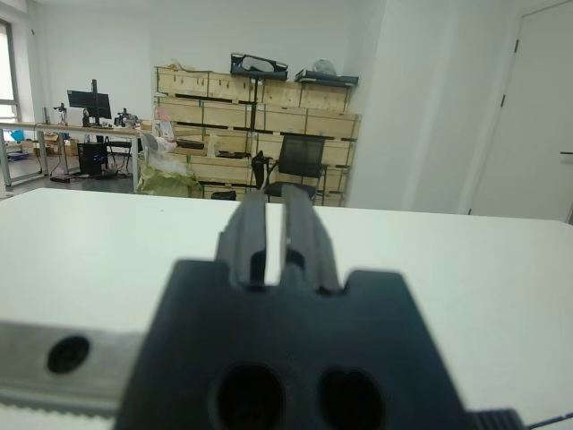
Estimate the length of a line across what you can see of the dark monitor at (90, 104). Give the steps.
Actual size: about 47.3 cm
Endpoints: (69, 102), (110, 106)
Size in pixels = sqrt((110 - 69)^2 + (106 - 102)^2) = 41 px
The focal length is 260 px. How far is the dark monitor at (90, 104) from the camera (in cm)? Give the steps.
Distance = focal length * actual size / size in pixels = 260 * 47.3 / 41 = 300.0 cm
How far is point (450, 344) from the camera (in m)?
0.244
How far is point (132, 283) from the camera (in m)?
0.292
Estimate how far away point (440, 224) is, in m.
0.614
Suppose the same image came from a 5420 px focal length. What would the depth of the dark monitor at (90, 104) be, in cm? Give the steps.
Distance = focal length * actual size / size in pixels = 5420 * 47.3 / 41 = 6252.8 cm
